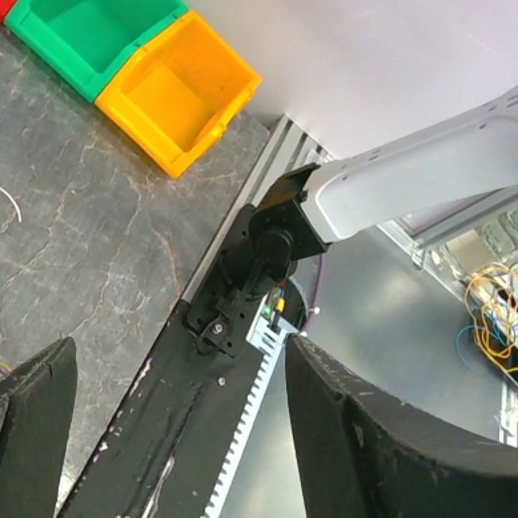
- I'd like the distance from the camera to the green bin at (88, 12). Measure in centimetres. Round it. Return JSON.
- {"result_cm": 64}
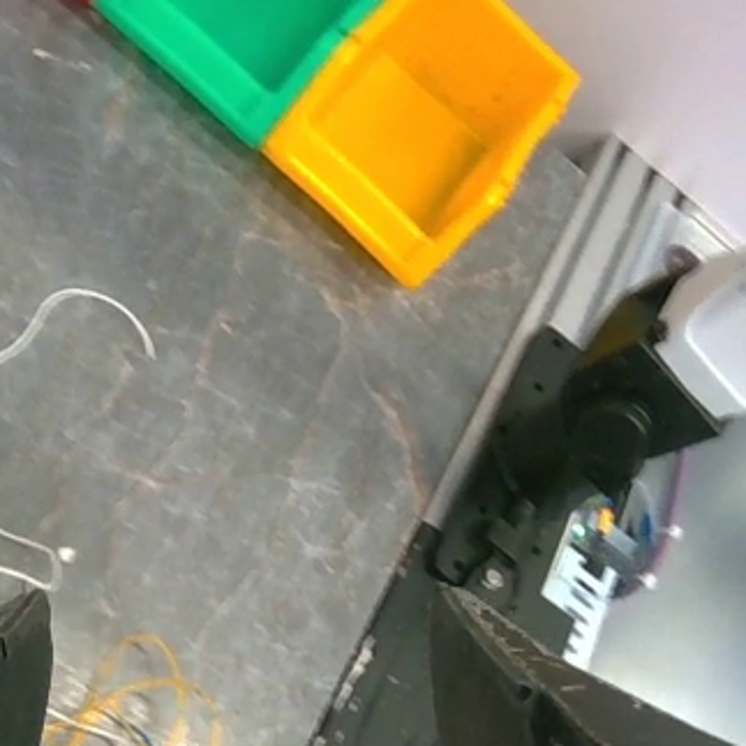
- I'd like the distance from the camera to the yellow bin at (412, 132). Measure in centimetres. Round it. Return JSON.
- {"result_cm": 60}
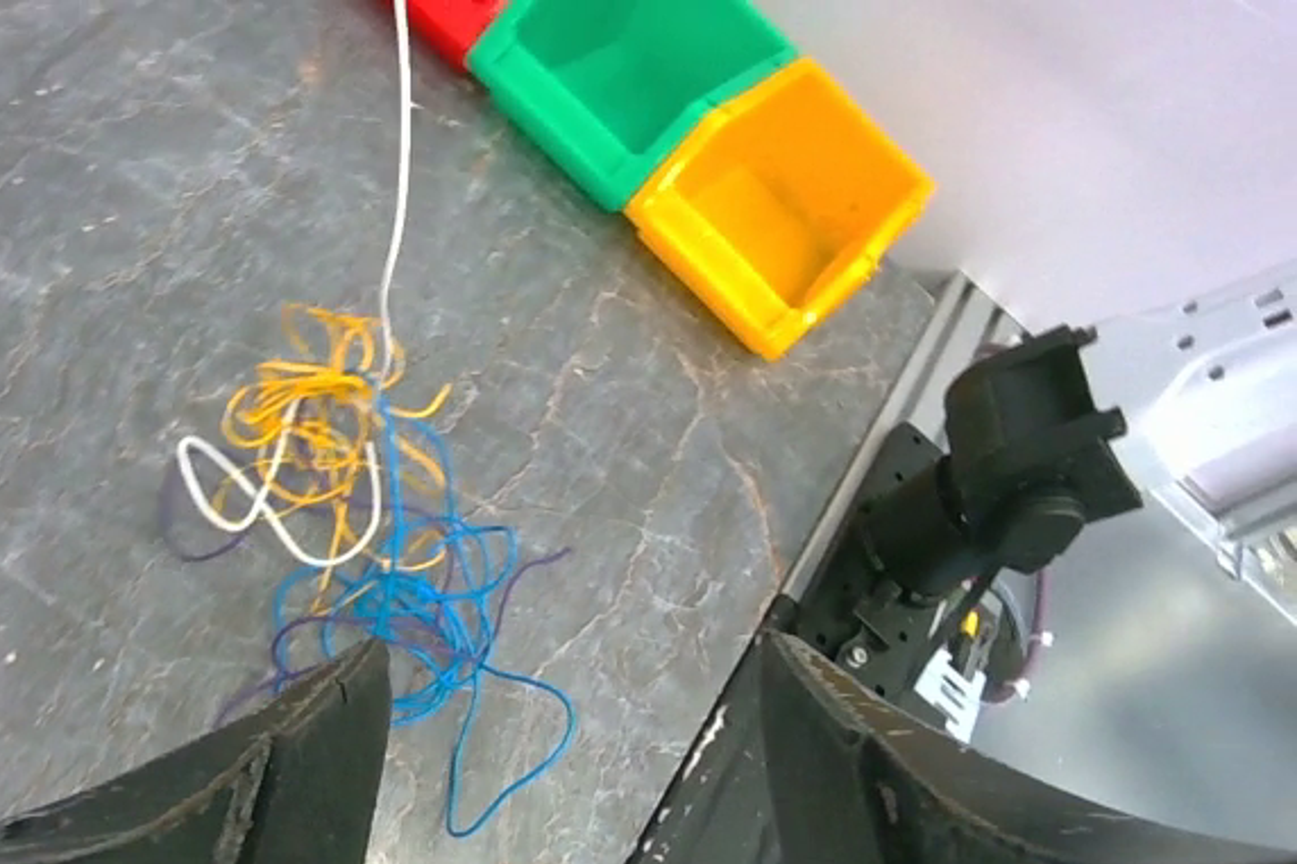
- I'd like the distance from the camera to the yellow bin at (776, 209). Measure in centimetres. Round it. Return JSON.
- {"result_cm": 61}
